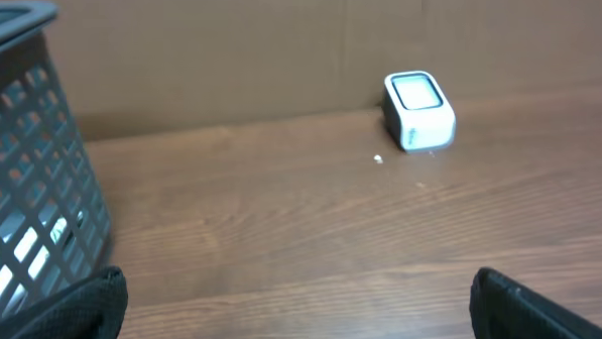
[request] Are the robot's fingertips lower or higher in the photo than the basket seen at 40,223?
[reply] lower
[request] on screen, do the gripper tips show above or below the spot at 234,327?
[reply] above
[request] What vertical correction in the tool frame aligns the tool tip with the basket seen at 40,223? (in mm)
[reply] 88 millimeters down
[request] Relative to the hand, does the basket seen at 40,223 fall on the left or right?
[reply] left
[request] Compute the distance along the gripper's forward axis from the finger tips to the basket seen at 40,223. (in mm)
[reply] approximately 153 millimeters
